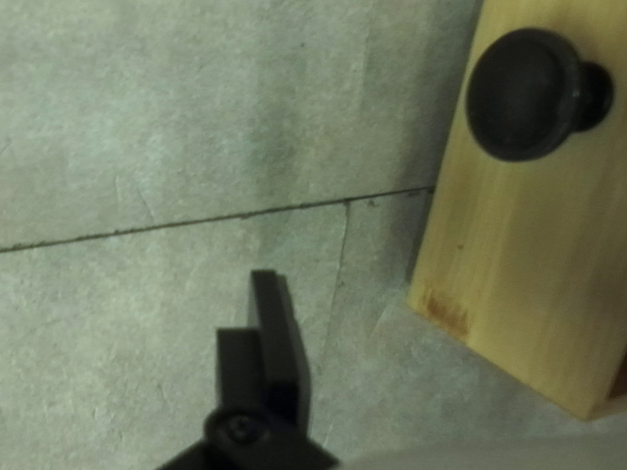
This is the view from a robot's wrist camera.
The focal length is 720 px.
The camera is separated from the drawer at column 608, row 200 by 7.5 in.
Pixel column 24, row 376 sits 7.2 in from the camera.
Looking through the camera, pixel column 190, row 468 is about 4.0 in away.
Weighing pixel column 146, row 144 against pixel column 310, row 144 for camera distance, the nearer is pixel column 146, row 144.
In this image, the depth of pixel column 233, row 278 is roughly 8.3 in.
